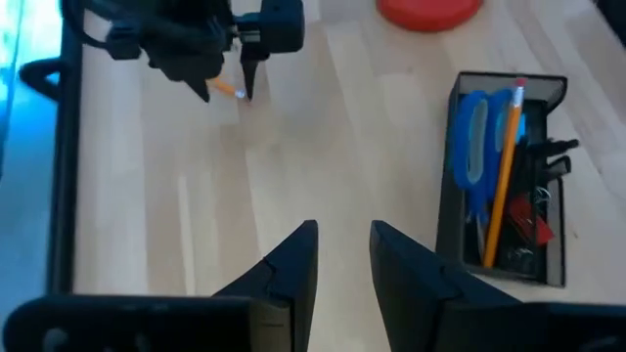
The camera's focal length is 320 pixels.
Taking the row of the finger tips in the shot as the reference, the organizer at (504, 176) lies above it.
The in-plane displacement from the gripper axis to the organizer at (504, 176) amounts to 16.1 cm right and 4.0 cm down.
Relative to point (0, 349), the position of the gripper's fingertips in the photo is higher.
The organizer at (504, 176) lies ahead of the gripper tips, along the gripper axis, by 17.5 cm.
